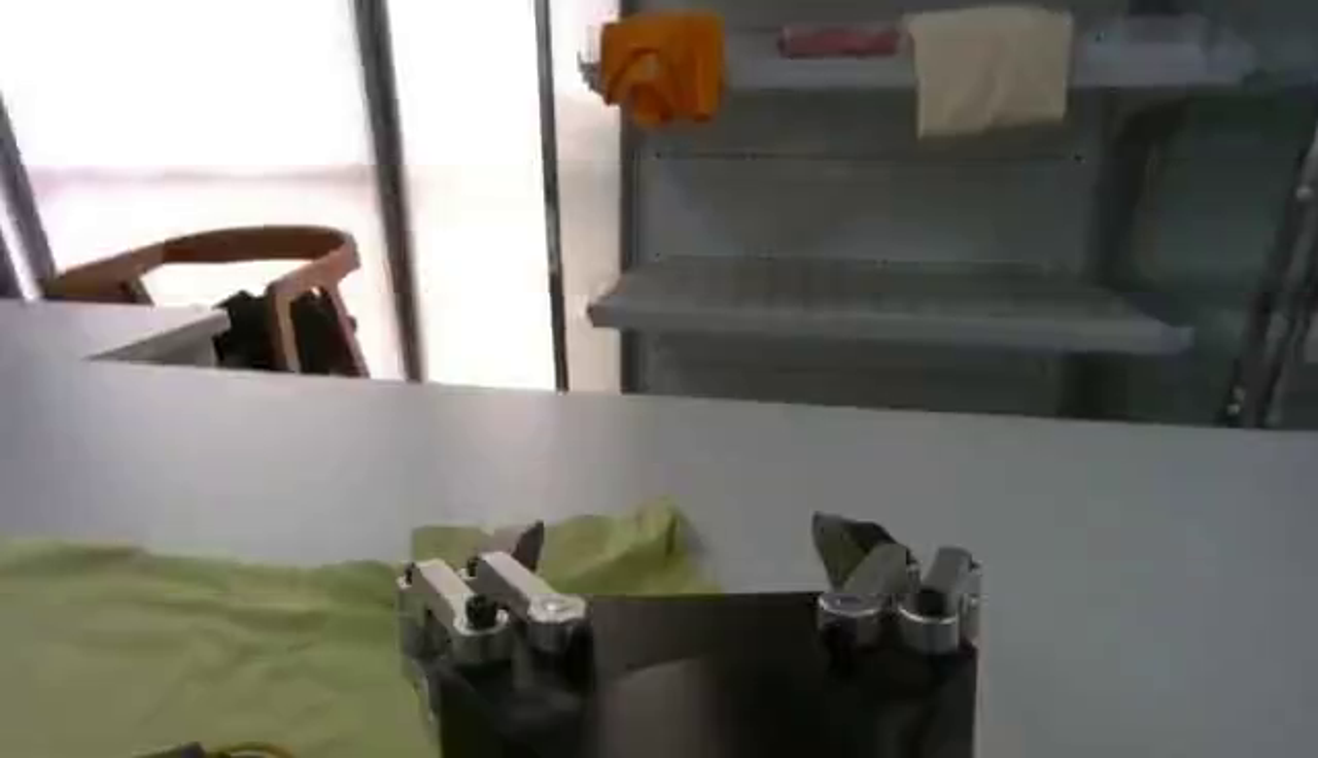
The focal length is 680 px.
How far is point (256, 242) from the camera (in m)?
1.817
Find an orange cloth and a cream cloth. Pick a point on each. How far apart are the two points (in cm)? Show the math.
Orange cloth: pixel (662, 56), depth: about 97.1 cm
Cream cloth: pixel (991, 50), depth: about 91.0 cm
Difference across the image: about 44.5 cm
Depth difference = 97.1 - 91.0 = 6.1 cm
Straight-line distance = sqrt(difference across the image^2 + depth difference^2) = sqrt(44.5^2 + 6.1^2) = 44.9 cm
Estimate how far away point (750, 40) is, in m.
1.262
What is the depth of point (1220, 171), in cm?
117.1
